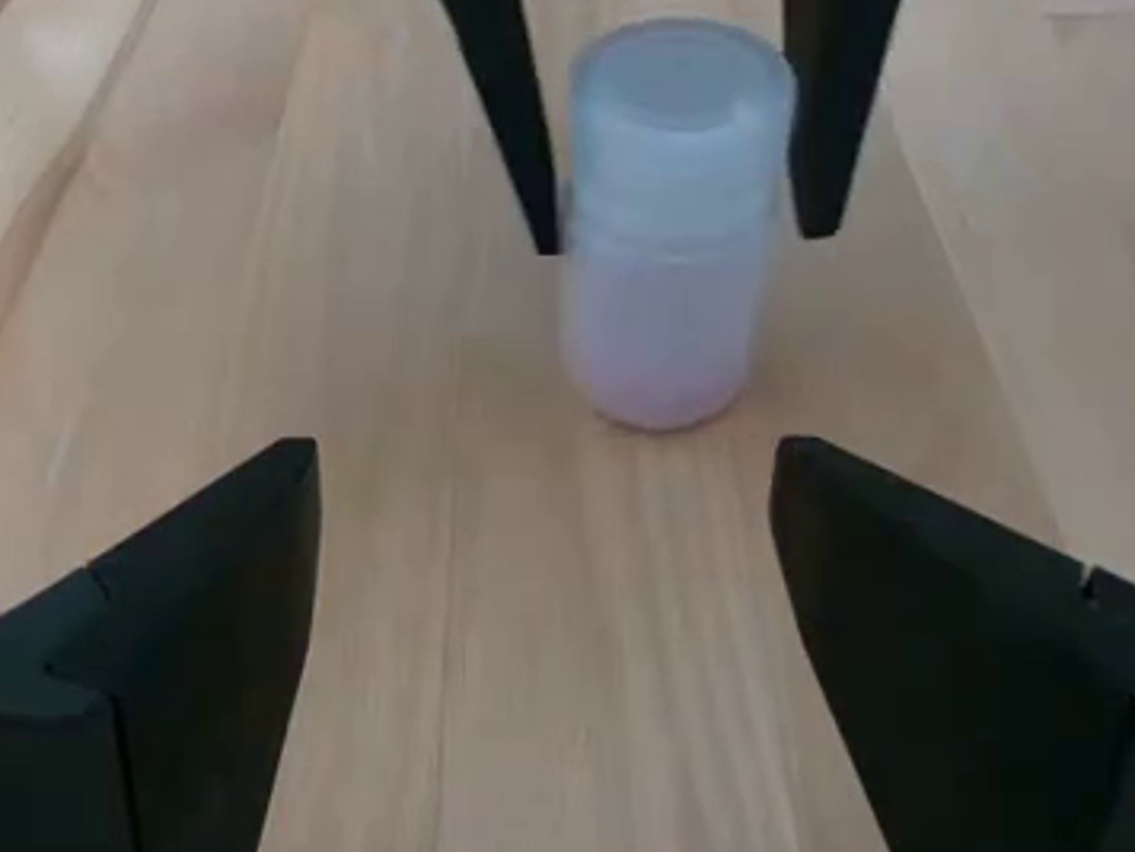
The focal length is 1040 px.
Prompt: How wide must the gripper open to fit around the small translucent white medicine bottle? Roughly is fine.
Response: 3cm, roughly.

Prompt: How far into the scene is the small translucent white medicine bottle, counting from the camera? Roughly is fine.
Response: 15cm, roughly.

